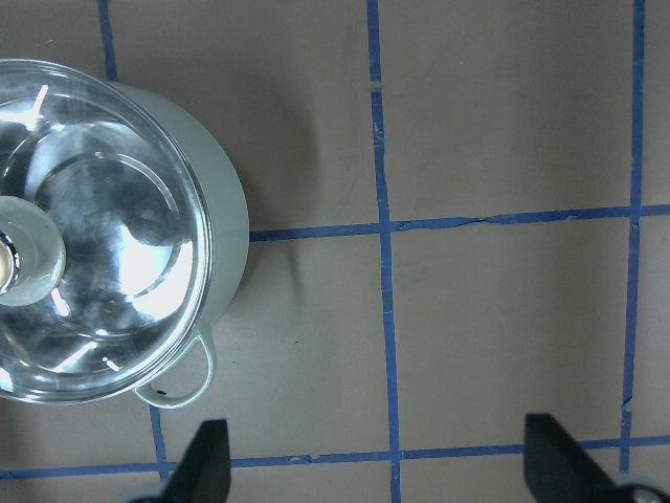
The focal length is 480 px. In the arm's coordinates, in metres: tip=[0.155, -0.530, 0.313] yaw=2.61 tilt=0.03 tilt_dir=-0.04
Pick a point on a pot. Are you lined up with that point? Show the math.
Pot: pixel (124, 220)
Going straight down, the gripper lands at: (360, 276)
Error right in the image ≈ -0.209 m
Error up in the image ≈ 0.059 m
Image right, in the arm's axes = (cos(yaw), sin(yaw)) = (cos(2.61), sin(2.61)) = (-0.862, 0.507)
Image up, in the arm's axes = (-sin(yaw), cos(yaw)) = (-0.507, -0.862)
Move = error right × image right + error up × image up = -0.209 × (-0.862, 0.507) + 0.059 × (-0.507, -0.862) = (0.150, -0.157) m
Target = tip + move = (0.155, -0.530) + (0.150, -0.157) = (0.305, -0.687) m
Length of the move = √(0.150² + (-0.157)²) = 0.217 m
Lined up (within 0.02 m)? 0.217 ≥ 0.02, so no
